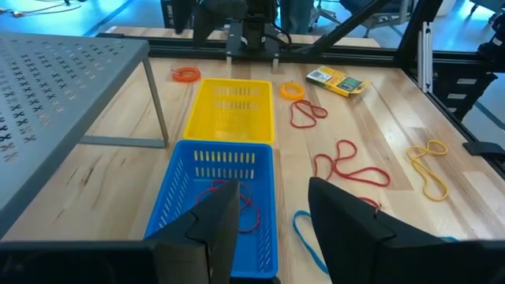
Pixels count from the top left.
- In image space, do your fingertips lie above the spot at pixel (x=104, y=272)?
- yes
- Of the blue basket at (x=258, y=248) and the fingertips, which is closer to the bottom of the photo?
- the blue basket at (x=258, y=248)
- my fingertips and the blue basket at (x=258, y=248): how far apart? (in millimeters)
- approx 182 millimeters
